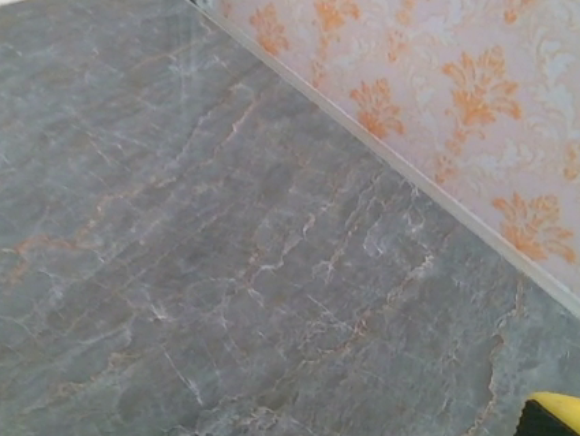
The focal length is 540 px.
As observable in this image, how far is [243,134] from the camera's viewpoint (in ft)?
1.11

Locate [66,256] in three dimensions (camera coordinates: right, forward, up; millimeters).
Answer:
(-113, 260, -19)

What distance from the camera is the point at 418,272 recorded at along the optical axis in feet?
0.92

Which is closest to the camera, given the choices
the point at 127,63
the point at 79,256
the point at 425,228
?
the point at 79,256

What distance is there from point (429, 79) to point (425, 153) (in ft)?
0.18

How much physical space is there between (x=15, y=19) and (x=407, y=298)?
368mm

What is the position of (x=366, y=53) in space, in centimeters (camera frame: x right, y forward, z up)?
(5.7, 40.8, 12.4)

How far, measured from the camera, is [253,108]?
0.36 metres

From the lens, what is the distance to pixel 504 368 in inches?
9.74

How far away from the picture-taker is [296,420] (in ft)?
0.72

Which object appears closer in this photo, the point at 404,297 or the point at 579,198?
the point at 404,297

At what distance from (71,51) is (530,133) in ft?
1.05

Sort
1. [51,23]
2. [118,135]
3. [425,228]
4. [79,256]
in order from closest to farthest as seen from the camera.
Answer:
[79,256]
[425,228]
[118,135]
[51,23]

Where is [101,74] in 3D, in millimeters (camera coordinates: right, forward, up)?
(-134, 369, 102)

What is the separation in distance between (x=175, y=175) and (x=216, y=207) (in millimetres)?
34

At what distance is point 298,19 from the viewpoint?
0.45 meters

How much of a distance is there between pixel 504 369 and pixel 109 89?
0.29 m

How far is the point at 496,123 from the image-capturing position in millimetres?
343

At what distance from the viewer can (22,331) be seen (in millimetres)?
230

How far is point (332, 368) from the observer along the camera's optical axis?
0.779 ft

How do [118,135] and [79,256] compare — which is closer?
[79,256]

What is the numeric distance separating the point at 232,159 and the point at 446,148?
0.16 m

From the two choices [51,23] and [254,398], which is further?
[51,23]
